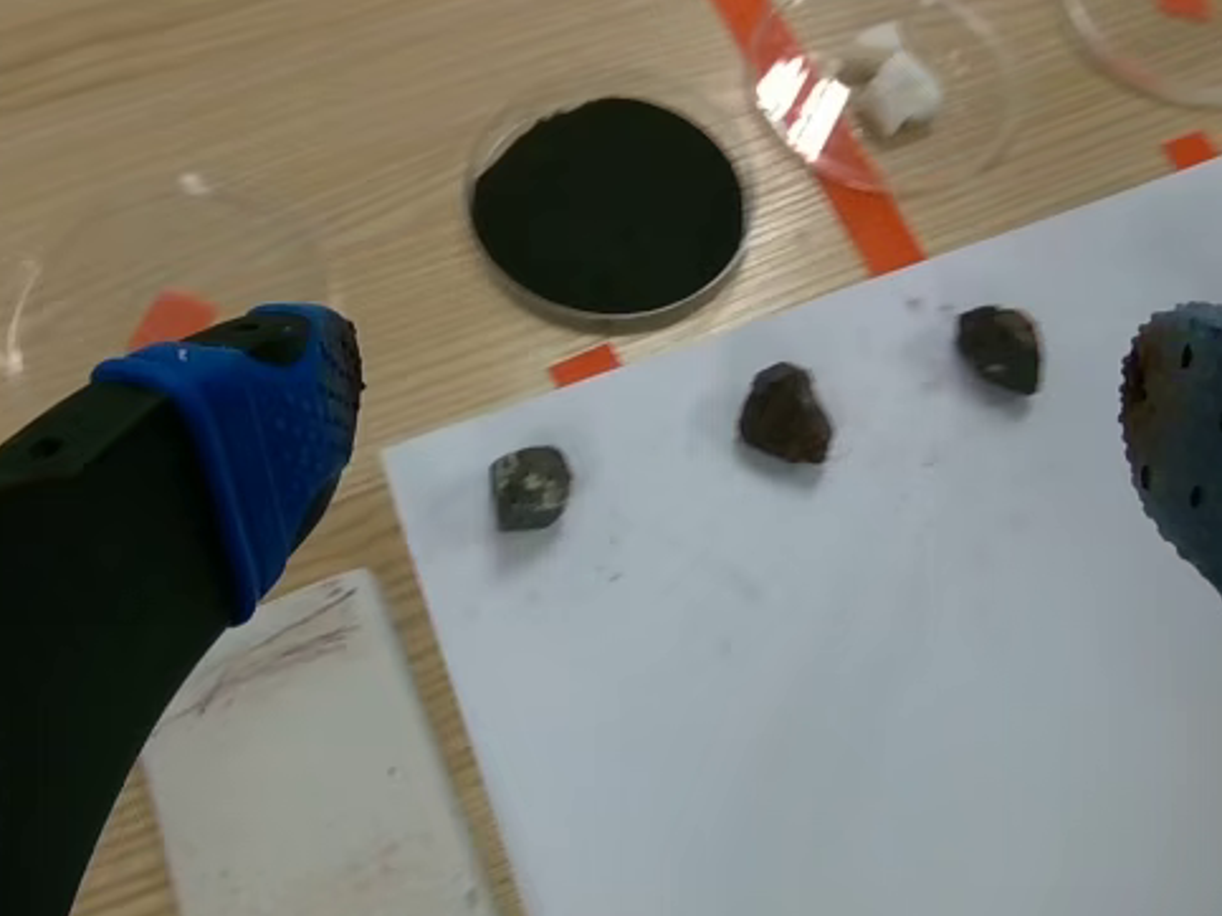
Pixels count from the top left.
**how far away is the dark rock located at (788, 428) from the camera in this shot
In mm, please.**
Approx. 268 mm

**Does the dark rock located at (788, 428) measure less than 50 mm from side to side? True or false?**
True

